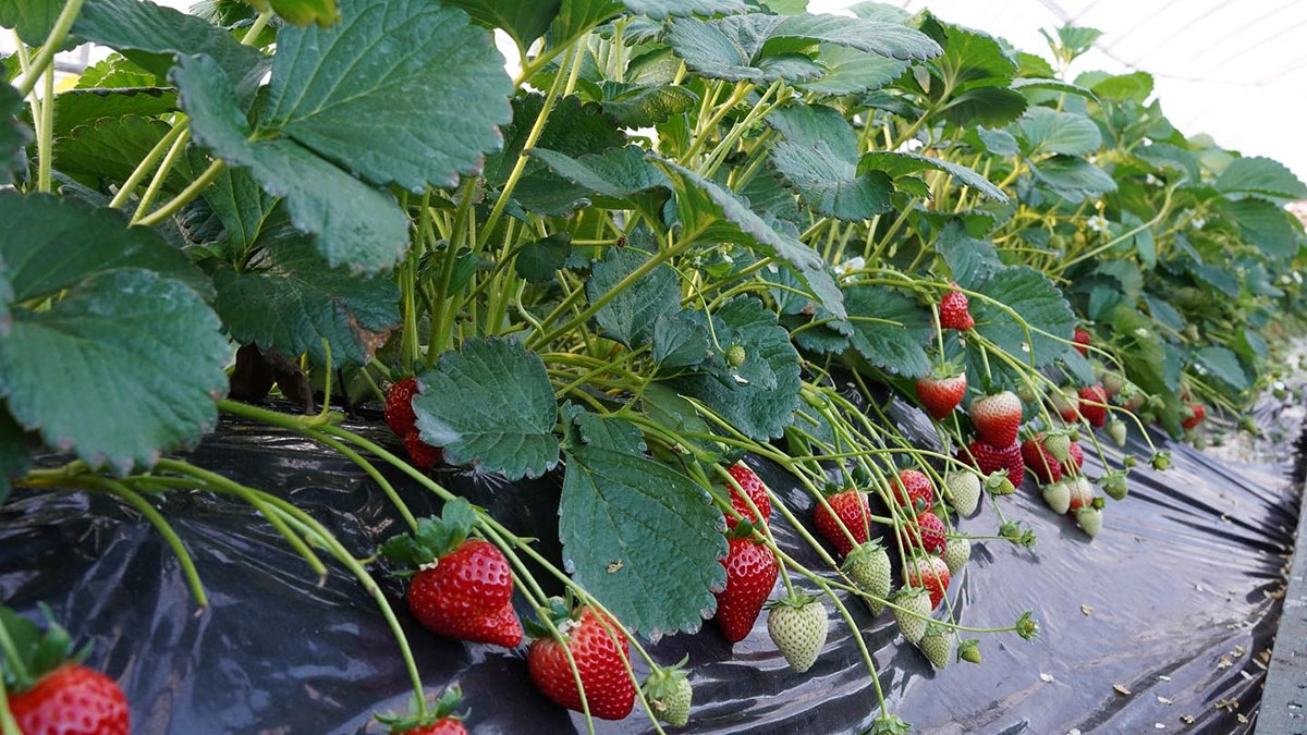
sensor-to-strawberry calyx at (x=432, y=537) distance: 42.4 centimeters
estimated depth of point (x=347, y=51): 40.7 centimeters
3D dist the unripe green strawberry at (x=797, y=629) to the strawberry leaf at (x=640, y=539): 8.4 centimeters
